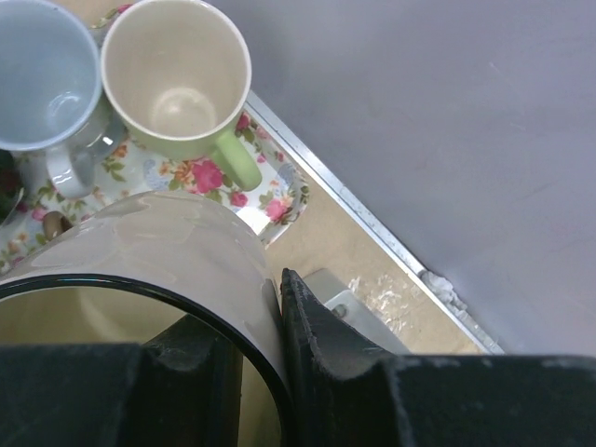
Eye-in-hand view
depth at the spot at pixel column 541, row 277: 28.7 centimetres
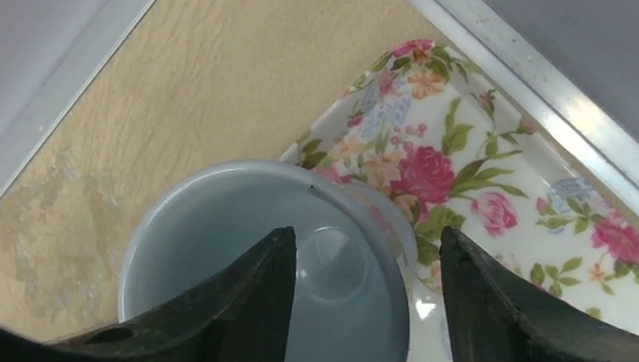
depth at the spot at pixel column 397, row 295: 13.6 centimetres
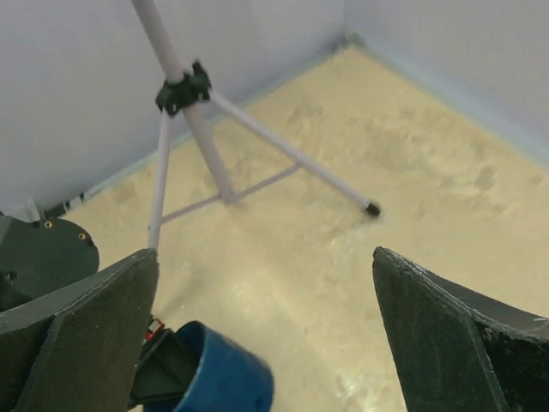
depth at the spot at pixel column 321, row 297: 50.9 centimetres
